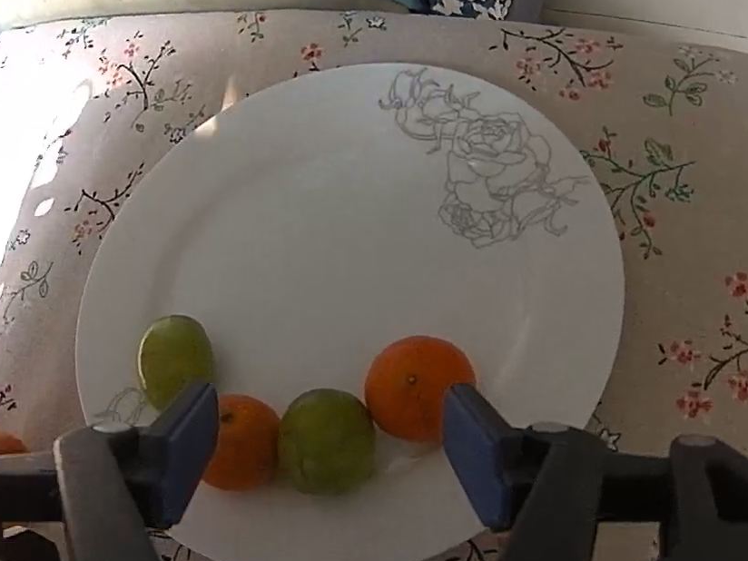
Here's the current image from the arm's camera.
<question>If the white plate seen at (x=348, y=211) is your reference, is the small orange seen at (x=408, y=379) up or down in this image?
[A] down [B] up</question>
<answer>[A] down</answer>
<question>in the photo, does the green fruit seen at (x=328, y=432) have to go down or up to get to the white plate seen at (x=348, y=211)?
[A] down [B] up</question>
<answer>[B] up</answer>
<question>Is a gripper opening of 6 centimeters wide enough to fit around the green fruit seen at (x=328, y=432)?
[A] Yes [B] No</question>
<answer>[A] Yes</answer>
